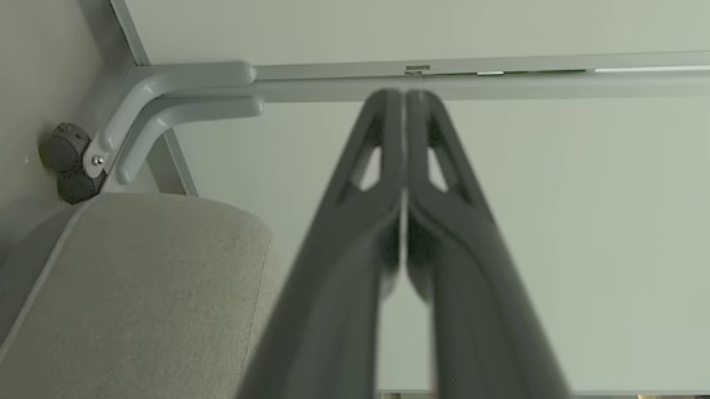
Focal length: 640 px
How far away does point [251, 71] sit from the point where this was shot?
936 mm
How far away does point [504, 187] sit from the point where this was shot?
1087 mm
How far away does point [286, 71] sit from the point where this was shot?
943 mm
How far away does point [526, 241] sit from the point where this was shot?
1194 mm
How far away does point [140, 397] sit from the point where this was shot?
580 mm
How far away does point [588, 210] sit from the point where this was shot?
1119 mm
